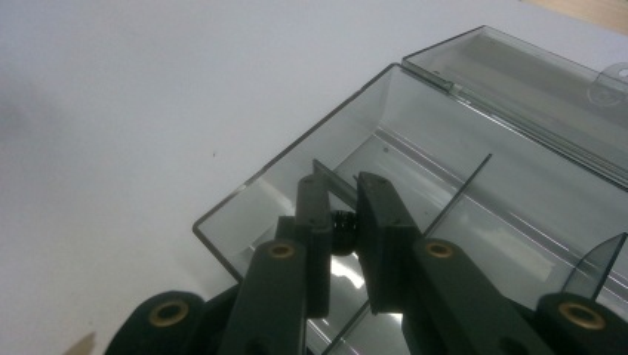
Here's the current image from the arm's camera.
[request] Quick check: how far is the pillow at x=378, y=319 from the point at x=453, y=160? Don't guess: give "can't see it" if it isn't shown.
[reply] can't see it
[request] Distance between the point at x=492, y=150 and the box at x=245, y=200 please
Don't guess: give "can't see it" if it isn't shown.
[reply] roughly 14.1 centimetres
